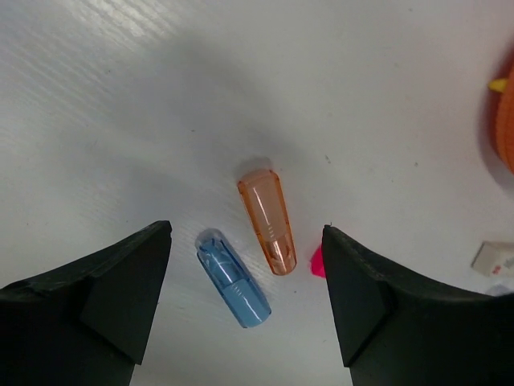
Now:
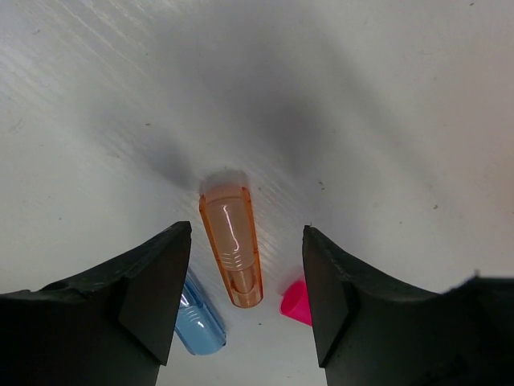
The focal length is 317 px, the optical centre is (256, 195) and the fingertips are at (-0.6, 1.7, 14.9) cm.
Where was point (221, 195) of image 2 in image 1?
[255, 177]
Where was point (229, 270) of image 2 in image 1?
[267, 241]
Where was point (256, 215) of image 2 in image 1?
[283, 191]
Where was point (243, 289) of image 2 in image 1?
[279, 258]
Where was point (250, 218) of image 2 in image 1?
[280, 193]
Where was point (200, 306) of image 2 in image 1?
[246, 280]
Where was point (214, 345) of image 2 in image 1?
[262, 314]
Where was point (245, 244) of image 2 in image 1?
[277, 217]
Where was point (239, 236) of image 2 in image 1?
[270, 210]
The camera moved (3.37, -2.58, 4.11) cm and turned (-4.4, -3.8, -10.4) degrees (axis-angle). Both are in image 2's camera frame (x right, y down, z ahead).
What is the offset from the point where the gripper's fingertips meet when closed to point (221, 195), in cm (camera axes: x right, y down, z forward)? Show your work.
Match in image 1: (255, 177)
Lens distortion: small
With the camera's turn undone = (255, 177) rotated by (4.4, 3.8, 10.4) degrees = (282, 155)
Shift in x = 282 - 221 = 61 px
Pixels from centre = 282 - 256 = 26 px
Depth = (focal length · move right - pixels from centre · move ahead) / shift = (317 · 3.37 - 26 · 4.11) / 61 = (1068.29 - 106.86) / 61 = 961.43 / 61 = 15.8 cm
Right of the camera = (x - centre x) · depth / focal length = (221 - 256) · 15.8 / 317 = -1.7 cm
Down from the camera = (y - centre y) · depth / focal length = (195 - 195) · 15.8 / 317 = 0.0 cm
Offset = (right, down, depth) - fingertips = (-1.7, 0.0, 15.8) - (-0.6, 1.7, 14.9) = (-1.1, -1.7, 0.9) cm
Would the fingertips close on that exact spot? no
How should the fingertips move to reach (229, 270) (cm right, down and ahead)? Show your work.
Match in image 1: (267, 241)
Lens distortion: small
With the camera's turn undone = (267, 241) rotated by (4.4, 3.8, 10.4) degrees = (282, 220)
Shift in x = 282 - 229 = 53 px
Pixels from centre = 282 - 256 = 26 px
Depth = (focal length · move right - pixels from centre · move ahead) / shift = (317 · 3.37 - 26 · 4.11) / 53 = (1068.29 - 106.86) / 53 = 961.43 / 53 = 18.1 cm
Right of the camera = (x - centre x) · depth / focal length = (229 - 256) · 18.1 / 317 = -1.5 cm
Down from the camera = (y - centre y) · depth / focal length = (270 - 195) · 18.1 / 317 = 4.3 cm
Offset = (right, down, depth) - fingertips = (-1.5, 4.3, 18.1) - (-0.6, 1.7, 14.9) = (-0.9, 2.6, 3.2) cm
Would the fingertips close on that exact spot? no
